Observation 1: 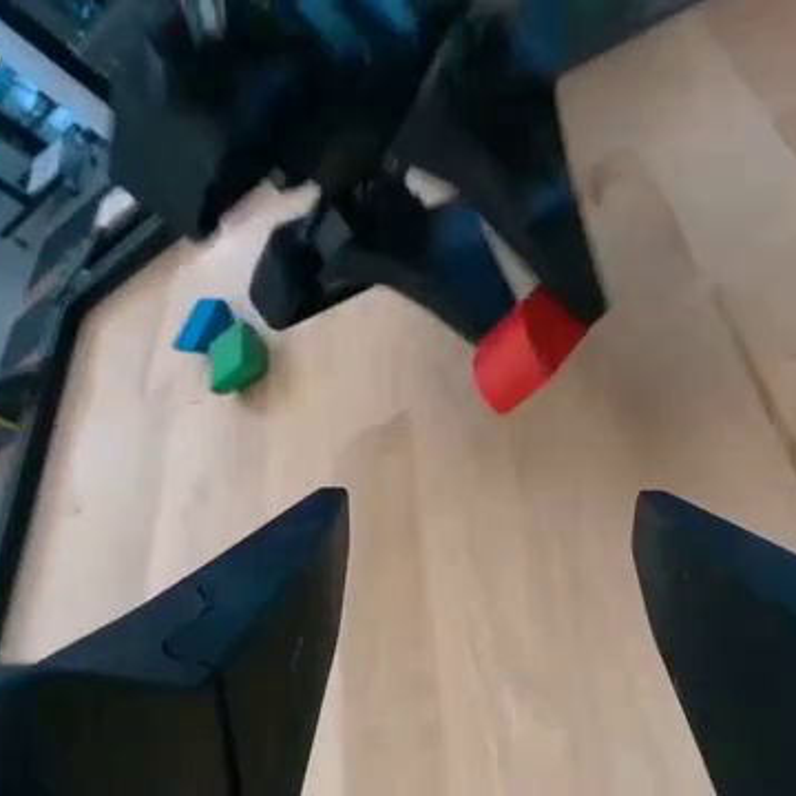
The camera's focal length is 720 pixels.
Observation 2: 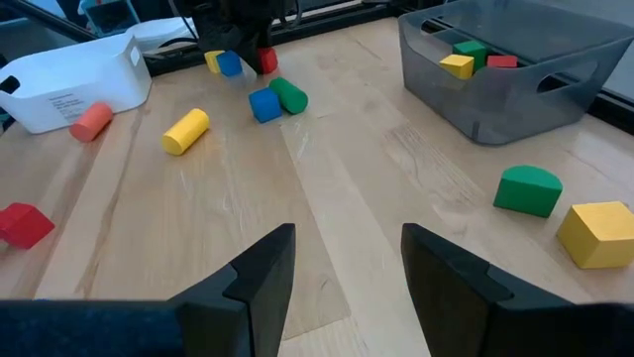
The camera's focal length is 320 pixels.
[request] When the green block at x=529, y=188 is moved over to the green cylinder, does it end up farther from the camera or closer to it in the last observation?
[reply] farther
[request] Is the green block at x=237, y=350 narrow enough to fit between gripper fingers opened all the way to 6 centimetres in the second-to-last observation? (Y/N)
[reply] Y
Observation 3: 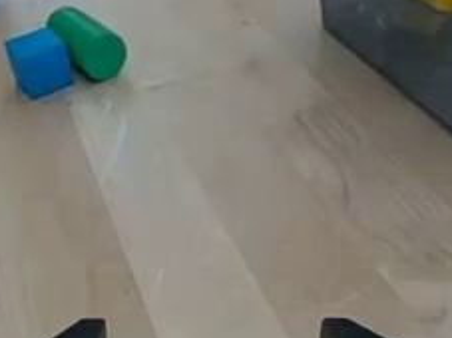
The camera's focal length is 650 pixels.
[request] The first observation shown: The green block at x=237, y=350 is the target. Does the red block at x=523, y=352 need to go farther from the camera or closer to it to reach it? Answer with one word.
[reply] farther
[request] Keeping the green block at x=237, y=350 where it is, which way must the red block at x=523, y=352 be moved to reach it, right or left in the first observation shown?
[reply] left
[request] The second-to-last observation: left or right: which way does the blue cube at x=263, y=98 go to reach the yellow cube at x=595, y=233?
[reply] right
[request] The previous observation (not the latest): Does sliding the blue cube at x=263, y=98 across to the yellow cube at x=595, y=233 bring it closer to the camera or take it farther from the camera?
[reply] closer
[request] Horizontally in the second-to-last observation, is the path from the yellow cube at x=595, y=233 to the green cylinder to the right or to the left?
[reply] left
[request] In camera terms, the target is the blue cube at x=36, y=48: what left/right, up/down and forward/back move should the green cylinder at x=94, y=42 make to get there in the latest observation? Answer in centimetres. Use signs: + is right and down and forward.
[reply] [-3.5, 0.4, -0.2]
